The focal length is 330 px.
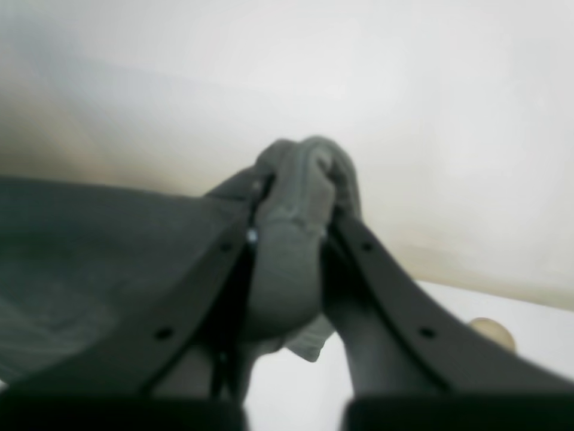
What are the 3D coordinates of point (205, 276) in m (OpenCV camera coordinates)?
(-0.018, 0.014, 0.075)

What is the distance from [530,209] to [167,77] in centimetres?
57.5

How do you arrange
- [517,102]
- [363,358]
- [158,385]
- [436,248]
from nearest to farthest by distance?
[158,385]
[363,358]
[517,102]
[436,248]

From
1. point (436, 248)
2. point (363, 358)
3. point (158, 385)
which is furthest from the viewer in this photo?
point (436, 248)

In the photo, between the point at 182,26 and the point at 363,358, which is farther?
the point at 182,26

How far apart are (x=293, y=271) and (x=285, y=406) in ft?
1.37

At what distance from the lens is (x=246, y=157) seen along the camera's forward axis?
0.54 m

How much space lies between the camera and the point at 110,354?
0.05 m

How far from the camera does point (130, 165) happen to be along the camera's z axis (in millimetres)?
613

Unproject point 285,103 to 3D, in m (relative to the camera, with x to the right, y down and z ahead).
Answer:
(-0.002, -0.162, 0.474)

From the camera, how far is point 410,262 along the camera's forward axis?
587 mm

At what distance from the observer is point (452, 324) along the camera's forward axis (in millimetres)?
59

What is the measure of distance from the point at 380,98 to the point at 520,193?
9.72 inches

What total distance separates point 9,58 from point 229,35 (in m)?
0.38

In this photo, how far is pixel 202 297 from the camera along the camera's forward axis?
0.223 ft

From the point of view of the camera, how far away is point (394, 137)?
0.46m

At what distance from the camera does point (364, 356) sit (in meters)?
0.07

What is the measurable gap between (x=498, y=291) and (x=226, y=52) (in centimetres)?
58.7

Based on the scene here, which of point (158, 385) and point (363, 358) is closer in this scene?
point (158, 385)

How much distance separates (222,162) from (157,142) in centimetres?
11.8

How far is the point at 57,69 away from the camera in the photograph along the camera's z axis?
52.9 cm

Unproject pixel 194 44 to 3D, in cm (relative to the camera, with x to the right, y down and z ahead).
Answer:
(-12.8, -23.7, 45.9)

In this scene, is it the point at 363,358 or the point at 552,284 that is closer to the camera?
the point at 363,358
